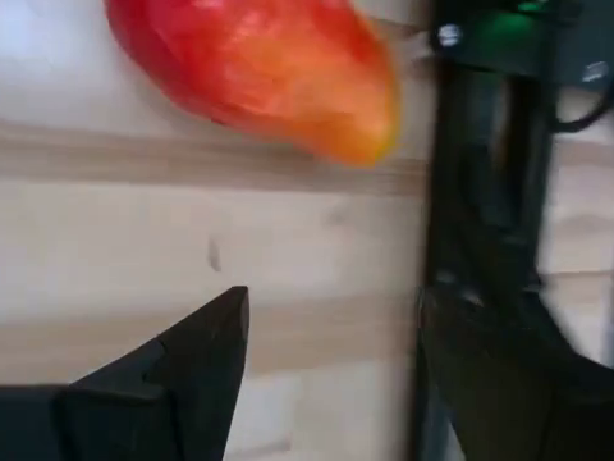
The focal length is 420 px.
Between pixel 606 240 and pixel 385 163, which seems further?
pixel 606 240

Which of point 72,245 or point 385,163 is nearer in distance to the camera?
point 72,245

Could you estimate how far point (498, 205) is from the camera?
234 millimetres

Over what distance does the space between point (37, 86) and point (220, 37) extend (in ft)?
0.244

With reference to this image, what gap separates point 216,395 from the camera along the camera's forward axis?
79mm

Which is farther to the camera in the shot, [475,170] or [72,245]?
[475,170]

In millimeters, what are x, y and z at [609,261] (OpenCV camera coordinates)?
(246, 26, 340)

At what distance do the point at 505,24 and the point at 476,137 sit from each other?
0.056 meters

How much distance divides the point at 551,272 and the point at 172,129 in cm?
28.0

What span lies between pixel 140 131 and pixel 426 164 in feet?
0.508

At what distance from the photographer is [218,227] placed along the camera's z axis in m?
0.192

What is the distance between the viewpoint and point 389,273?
9.51 inches

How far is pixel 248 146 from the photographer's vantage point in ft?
0.632

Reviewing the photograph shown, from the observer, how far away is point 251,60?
0.143m

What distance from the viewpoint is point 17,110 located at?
0.151m

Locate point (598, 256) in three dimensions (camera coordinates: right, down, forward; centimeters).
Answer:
(23.0, 2.1, 33.0)

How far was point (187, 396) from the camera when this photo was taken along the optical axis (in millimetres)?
65
